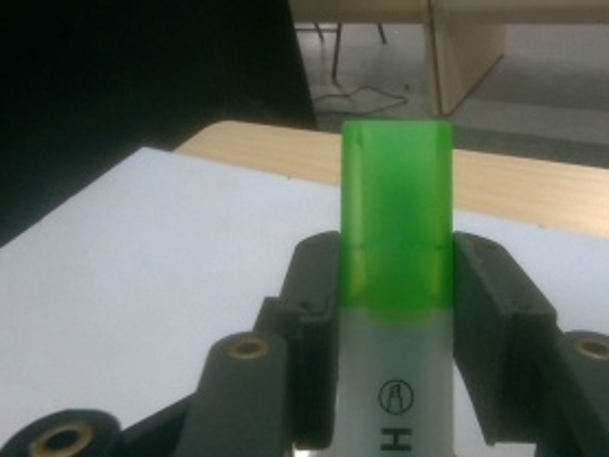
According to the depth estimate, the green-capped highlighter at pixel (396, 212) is 3.3 inches from the camera.
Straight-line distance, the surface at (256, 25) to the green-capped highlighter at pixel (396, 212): 43.8 inches.
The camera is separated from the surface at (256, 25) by 43.0 inches.
